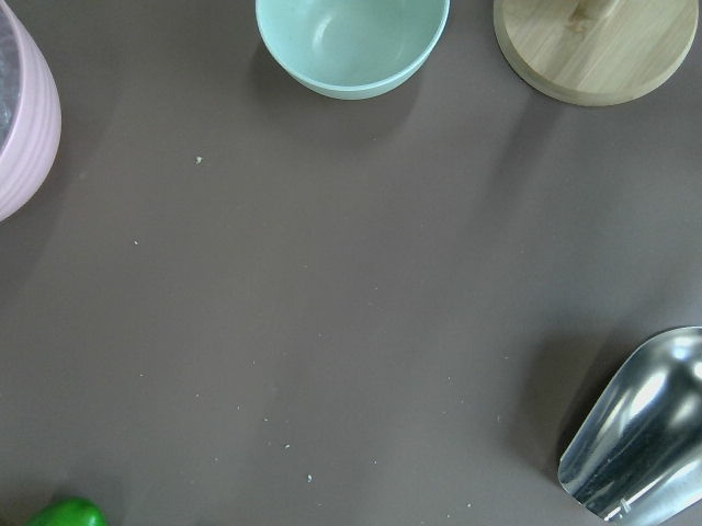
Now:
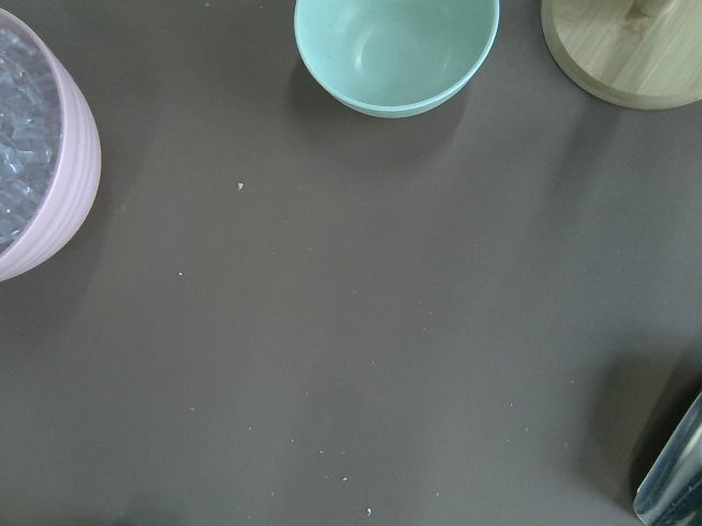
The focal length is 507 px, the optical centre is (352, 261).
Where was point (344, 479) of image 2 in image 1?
[287, 446]
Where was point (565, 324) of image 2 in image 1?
[502, 303]
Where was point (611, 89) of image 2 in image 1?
[553, 84]
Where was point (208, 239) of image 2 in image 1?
[165, 210]
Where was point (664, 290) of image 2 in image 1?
[594, 274]
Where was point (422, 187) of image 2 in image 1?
[374, 169]
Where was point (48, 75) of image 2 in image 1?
[10, 37]
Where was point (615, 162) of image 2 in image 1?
[555, 153]
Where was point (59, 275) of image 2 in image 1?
[14, 239]
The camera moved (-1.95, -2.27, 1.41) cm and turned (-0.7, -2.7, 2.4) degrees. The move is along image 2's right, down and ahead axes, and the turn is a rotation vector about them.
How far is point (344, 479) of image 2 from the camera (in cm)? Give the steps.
Match in image 1: (287, 446)
Lens distortion: small
With the camera's turn undone = (287, 446) rotated by (0.7, 2.7, -2.4) degrees = (319, 440)
Disparity in y = 440 - 479 = -39 px
Pixels from centre = 440 - 261 = 179 px
Depth = (focal length * move down - pixels from centre * move ahead) / disparity = (507 * (-2.27) - 179 * 1.41) / (-39) = (-1150.89 - 252.39) / (-39) = -1403.28 / (-39) = 36.0 cm
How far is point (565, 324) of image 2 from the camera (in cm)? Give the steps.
Match in image 1: (502, 303)
Lens distortion: small
With the camera's turn undone = (502, 303) rotated by (0.7, 2.7, -2.4) degrees = (530, 290)
Disparity in x = 530 - 565 = -35 px
Pixels from centre = 530 - 352 = 178 px
Depth = (focal length * move right - pixels from centre * move ahead) / disparity = (507 * (-1.95) - 178 * 1.41) / (-35) = (-988.65 - 250.98) / (-35) = -1239.63 / (-35) = 35.4 cm
